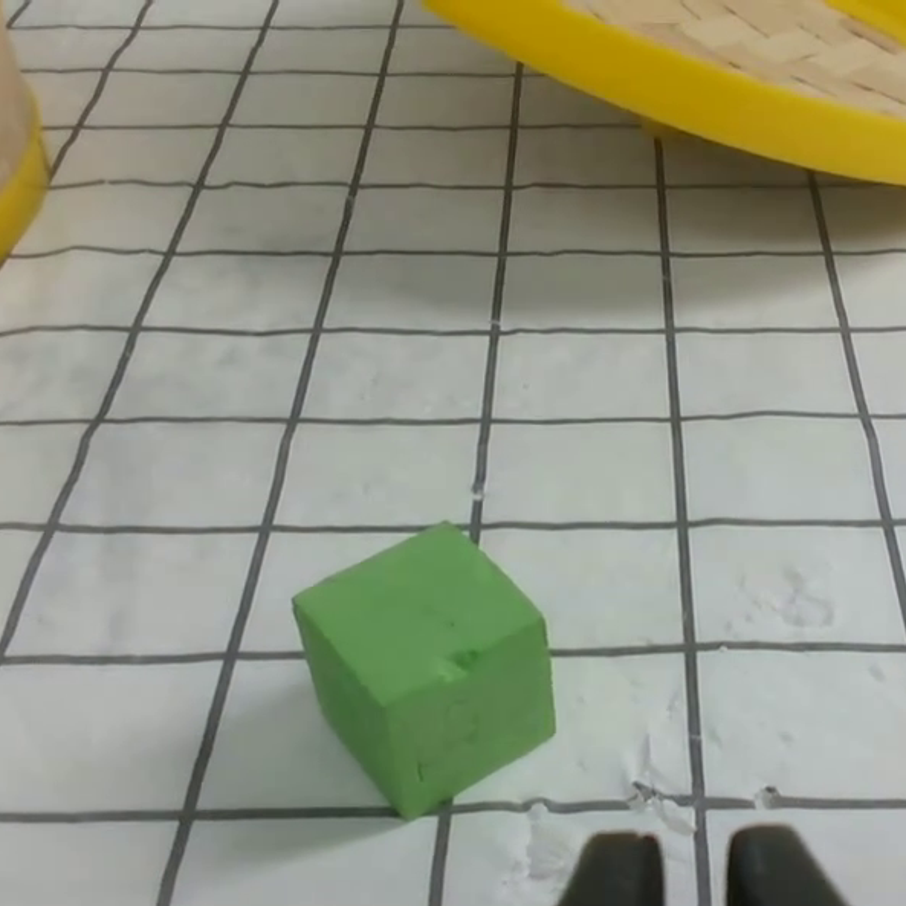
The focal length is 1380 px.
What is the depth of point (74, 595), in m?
0.304
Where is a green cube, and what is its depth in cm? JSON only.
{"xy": [425, 639], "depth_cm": 24.6}
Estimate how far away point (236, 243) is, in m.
0.413
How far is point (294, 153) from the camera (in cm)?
45.4
